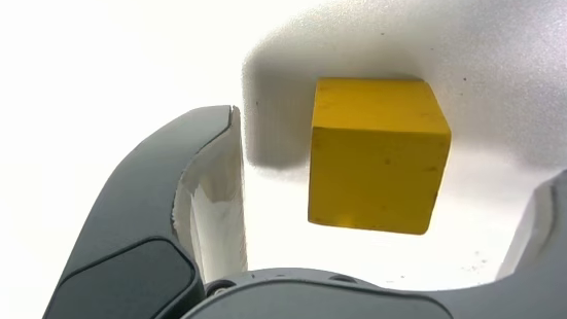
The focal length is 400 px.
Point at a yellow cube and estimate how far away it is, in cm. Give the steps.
Location: (376, 154)
Opposite edges: (310, 147), (447, 160)
Span in pixels = sqrt((447 - 310)^2 + (160 - 147)^2) = 138 px
Real span: about 3.6 cm
Distance from the camera = focal length * real span / span in pixels = 400 * 3.6 / 138 = 10.4 cm
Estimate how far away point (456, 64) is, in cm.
13.7
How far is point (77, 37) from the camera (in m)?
0.159
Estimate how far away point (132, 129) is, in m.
0.177
